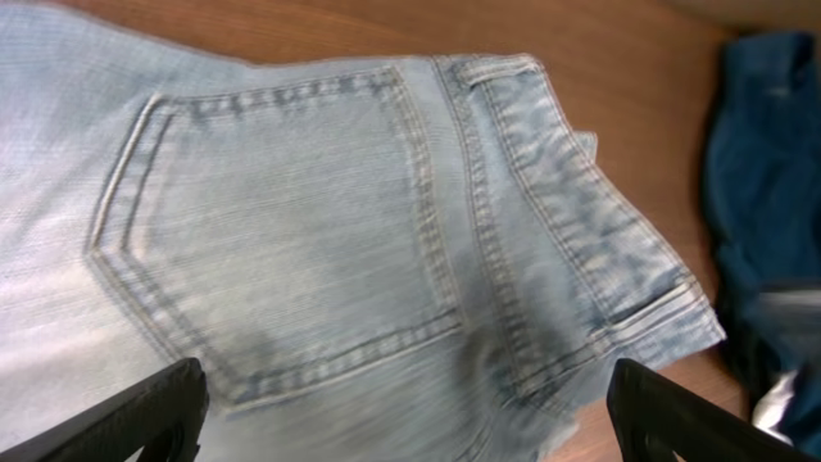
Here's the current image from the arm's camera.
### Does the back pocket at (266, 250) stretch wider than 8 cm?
Yes

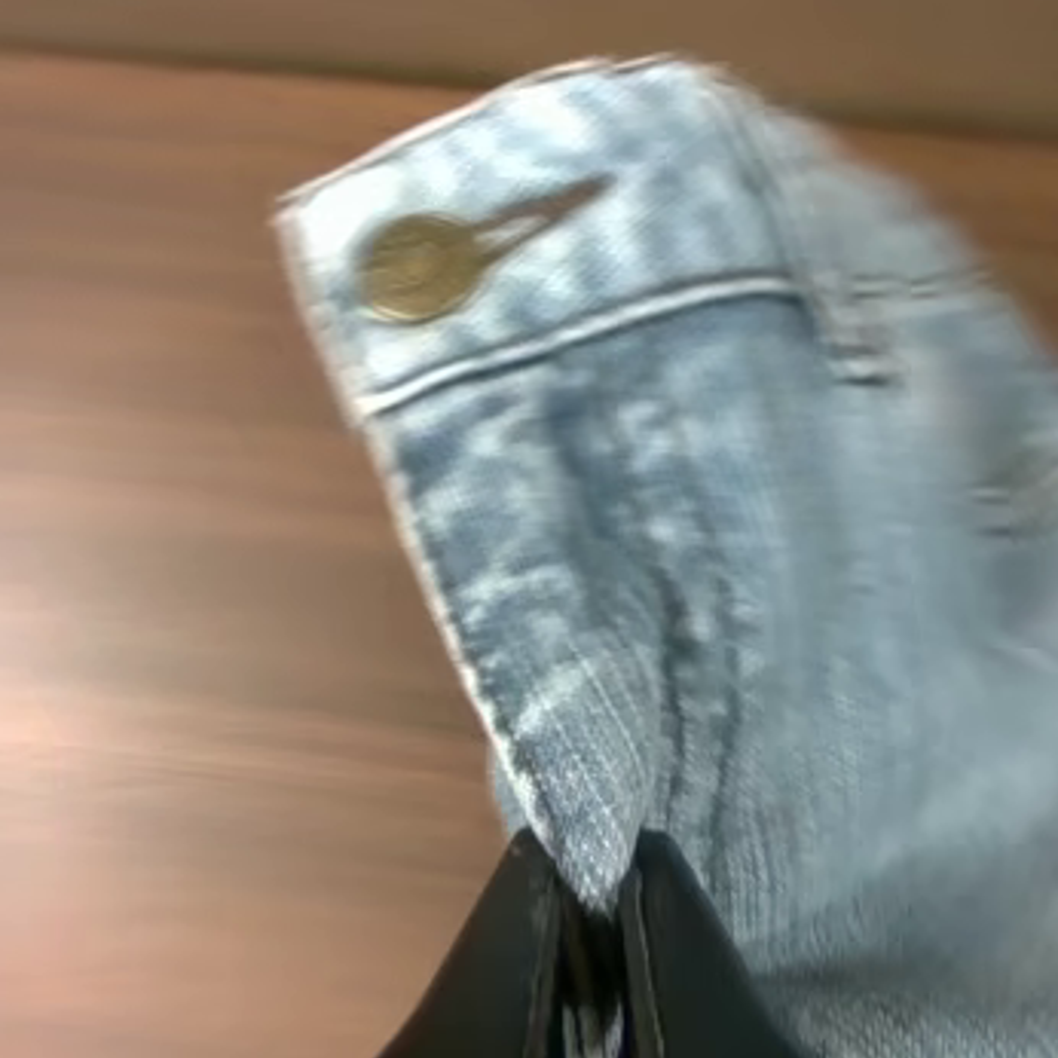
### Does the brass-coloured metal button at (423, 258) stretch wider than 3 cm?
Yes

